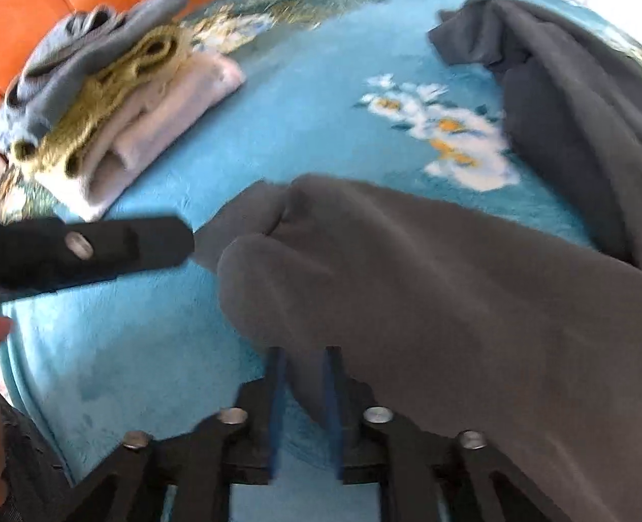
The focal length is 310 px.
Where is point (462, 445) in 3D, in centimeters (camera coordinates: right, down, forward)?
(3.7, 4.6, 6.2)

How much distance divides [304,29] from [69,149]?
432mm

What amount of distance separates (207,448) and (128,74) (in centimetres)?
27.4

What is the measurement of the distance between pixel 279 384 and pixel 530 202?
0.237 meters

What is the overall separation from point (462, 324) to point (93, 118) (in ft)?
0.992

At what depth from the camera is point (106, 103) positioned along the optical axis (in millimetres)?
188

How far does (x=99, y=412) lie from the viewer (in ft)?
0.587

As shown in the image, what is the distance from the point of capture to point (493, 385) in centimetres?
13.4

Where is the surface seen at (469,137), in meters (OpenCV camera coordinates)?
(0.141, -0.117, 0.254)

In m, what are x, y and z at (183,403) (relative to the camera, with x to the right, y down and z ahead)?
(-0.091, 0.095, 0.178)

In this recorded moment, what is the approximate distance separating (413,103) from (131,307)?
33.4 cm

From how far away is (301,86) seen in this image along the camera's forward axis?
1.086ft

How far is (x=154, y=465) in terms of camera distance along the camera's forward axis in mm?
56

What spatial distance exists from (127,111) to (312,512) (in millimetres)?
327

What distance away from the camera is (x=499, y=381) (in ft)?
0.443

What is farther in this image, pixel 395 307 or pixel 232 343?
pixel 232 343

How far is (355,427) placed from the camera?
72mm

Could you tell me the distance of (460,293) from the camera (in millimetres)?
157

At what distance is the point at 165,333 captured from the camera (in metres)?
0.205

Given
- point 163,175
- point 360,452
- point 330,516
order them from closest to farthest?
point 360,452, point 330,516, point 163,175

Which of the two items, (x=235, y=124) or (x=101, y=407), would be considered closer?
(x=101, y=407)

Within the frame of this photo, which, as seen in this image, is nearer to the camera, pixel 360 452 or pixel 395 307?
pixel 360 452

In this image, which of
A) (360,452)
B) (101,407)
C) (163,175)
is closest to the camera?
(360,452)
